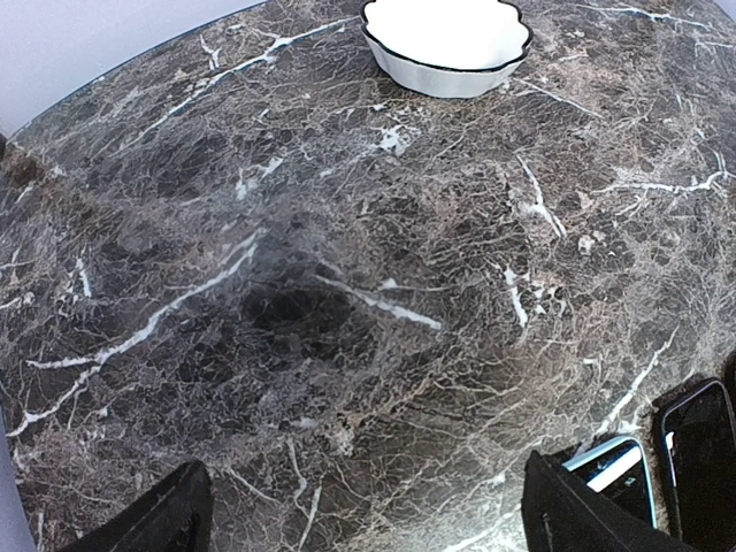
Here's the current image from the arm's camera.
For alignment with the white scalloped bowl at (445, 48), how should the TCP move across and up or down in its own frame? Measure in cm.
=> 7.2cm to the right, 14.7cm up
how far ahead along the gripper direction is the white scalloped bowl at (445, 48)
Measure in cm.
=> 29.1cm
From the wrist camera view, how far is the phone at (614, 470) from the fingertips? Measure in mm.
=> 193mm
